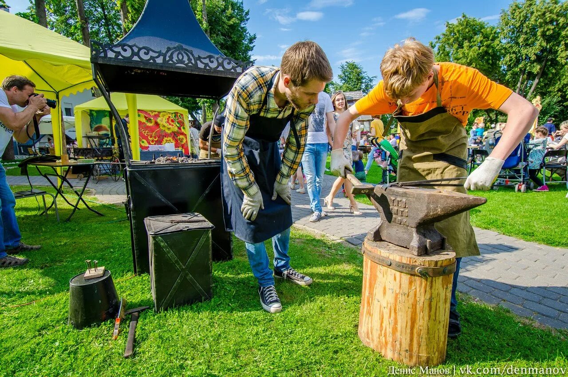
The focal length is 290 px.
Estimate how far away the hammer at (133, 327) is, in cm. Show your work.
Edge pixels: (142, 306), (124, 357)
Actual size parallel to the image plane ≈ 39.2 cm
Size in the image = √((142 - 124)² + (357 - 306)²) = 54 px
Distance from the camera = focal length × actual size / size in the image = 290 × 39.2 / 54 = 210.5 cm
